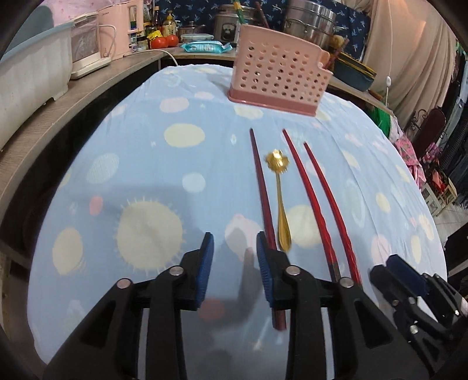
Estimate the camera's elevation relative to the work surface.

It's 0.141 m up.

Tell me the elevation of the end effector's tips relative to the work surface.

The drop is 0.017 m.

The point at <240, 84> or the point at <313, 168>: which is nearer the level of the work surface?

The point at <313, 168> is lower.

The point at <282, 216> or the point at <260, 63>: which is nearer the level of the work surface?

The point at <282, 216> is lower.

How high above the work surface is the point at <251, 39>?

It's 0.119 m up.

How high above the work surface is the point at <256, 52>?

It's 0.098 m up.

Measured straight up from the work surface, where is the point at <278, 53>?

Its height is 0.103 m.

